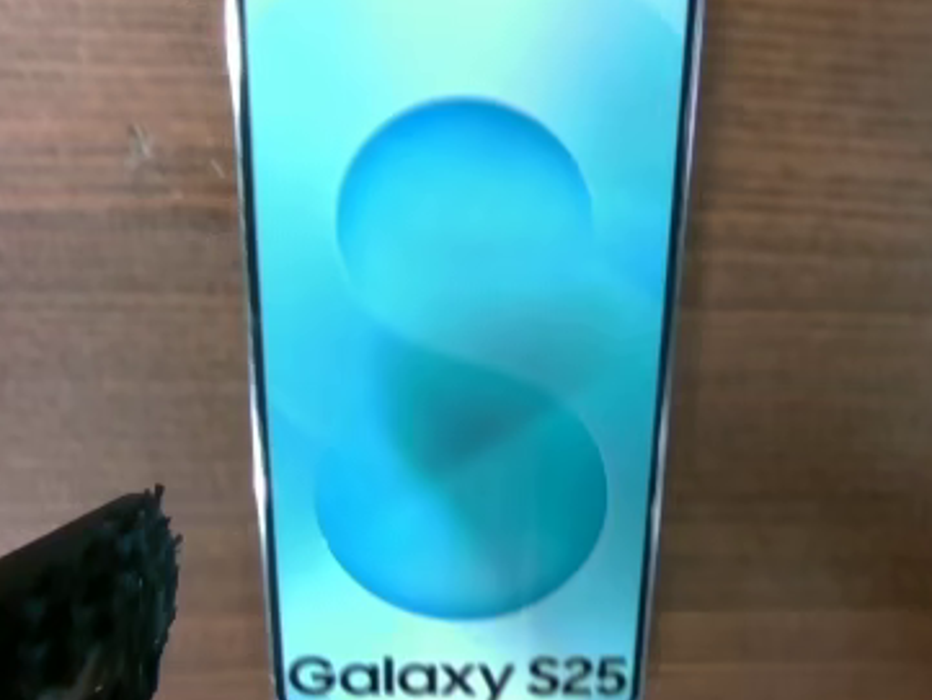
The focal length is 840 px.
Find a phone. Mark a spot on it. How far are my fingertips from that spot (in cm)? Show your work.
Where the fingertips would meet: at (571, 549), depth ≈ 9.5 cm
Phone: at (466, 55), depth ≈ 12.8 cm
Forward = object depth − fingertip depth = 12.8 − 9.5 = 3.3 cm
Right of the fingertips ≈ -1.6 cm
Down from the fingertips ≈ -6.4 cm
Distance = √(forward² + right² + down²) = √(3.3² + (-1.6)² + (-6.4)²) = 7.4 cm
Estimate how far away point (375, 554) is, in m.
0.15
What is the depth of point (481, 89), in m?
0.13
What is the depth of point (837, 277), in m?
0.15
